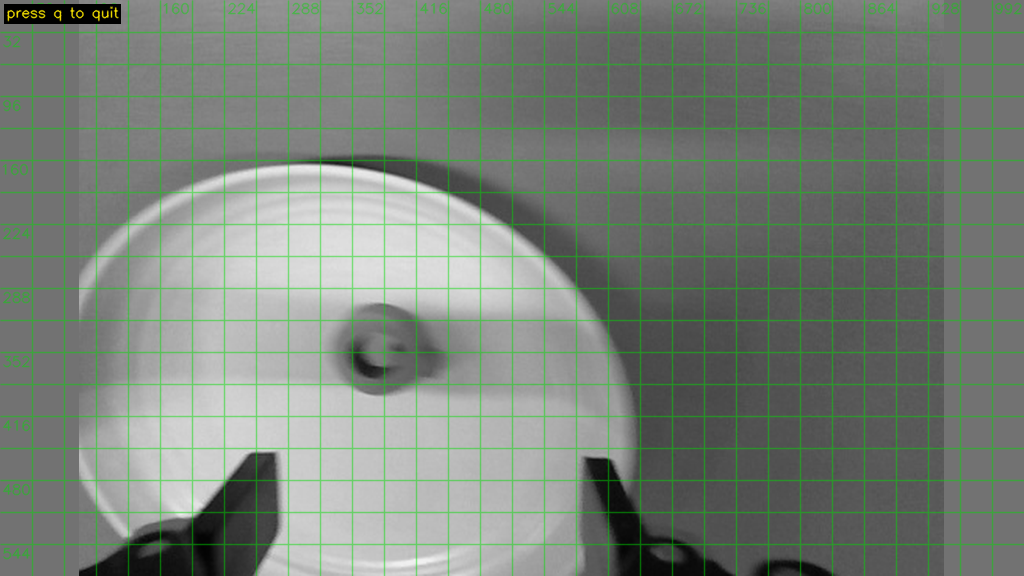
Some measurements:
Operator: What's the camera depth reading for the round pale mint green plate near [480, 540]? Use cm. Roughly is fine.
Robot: 25 centimetres
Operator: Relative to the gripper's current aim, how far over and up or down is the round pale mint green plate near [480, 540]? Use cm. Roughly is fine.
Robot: Right 1 centimetre, down 6 centimetres
